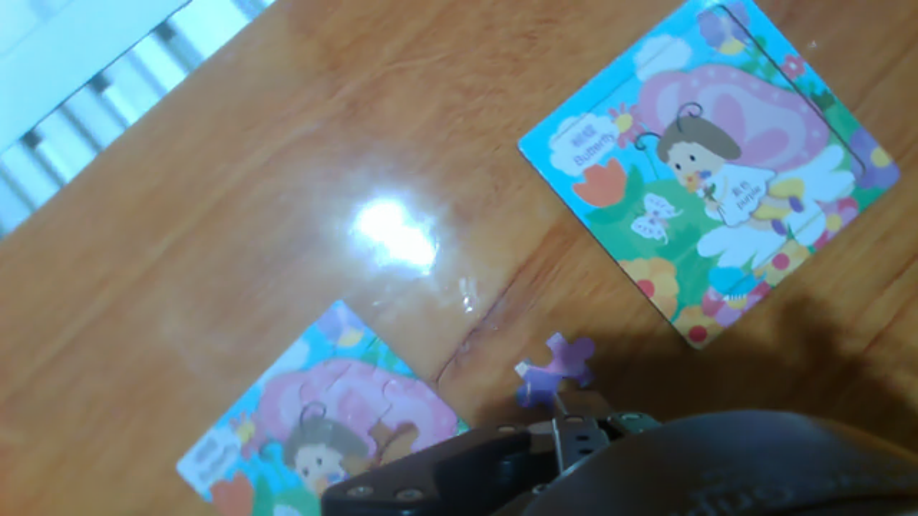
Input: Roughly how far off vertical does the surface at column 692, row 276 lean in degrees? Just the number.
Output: 90
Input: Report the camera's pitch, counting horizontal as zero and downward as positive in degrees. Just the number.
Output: 86
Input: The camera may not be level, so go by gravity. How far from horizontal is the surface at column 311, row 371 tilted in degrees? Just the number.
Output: 1
